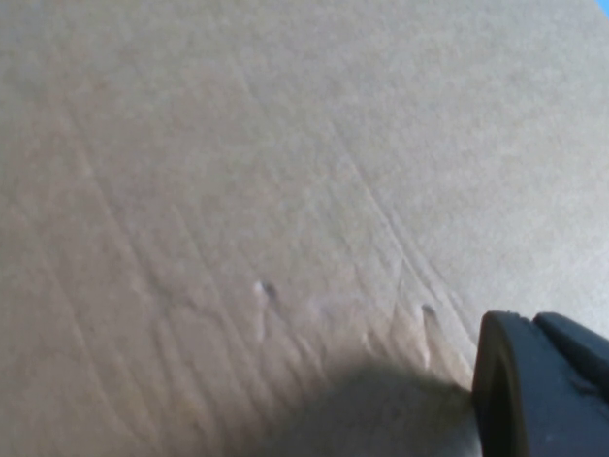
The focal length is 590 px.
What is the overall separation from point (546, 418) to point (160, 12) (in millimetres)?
95

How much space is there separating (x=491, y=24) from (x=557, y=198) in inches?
2.15

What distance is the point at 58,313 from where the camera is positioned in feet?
0.263

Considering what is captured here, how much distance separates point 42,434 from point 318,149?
0.068 m

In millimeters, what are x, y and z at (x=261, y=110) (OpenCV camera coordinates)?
(-8, -23, 113)

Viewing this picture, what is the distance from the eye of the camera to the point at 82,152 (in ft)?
0.303

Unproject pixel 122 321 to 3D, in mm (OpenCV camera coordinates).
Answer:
(-26, 13, 83)

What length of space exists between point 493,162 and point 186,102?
0.238ft

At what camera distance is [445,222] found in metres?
0.122

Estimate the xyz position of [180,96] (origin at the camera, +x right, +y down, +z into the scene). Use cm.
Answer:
(-2.2, -2.3, 10.6)

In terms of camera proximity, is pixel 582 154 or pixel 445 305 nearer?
pixel 445 305

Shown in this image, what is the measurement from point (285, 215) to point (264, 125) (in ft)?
0.063

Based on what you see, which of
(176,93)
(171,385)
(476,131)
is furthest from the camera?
(476,131)

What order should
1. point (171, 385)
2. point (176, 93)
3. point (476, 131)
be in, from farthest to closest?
point (476, 131) > point (176, 93) > point (171, 385)

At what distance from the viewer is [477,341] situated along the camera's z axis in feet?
0.366

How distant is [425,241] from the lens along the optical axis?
11.7 cm

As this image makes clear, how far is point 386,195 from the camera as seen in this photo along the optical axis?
117mm

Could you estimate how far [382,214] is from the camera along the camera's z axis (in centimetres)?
11.5

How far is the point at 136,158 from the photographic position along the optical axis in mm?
96

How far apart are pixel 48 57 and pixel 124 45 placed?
0.013 m

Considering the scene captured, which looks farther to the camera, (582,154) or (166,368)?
(582,154)

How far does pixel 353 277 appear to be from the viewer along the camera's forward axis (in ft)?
0.343

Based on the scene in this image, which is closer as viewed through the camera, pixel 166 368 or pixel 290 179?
pixel 166 368
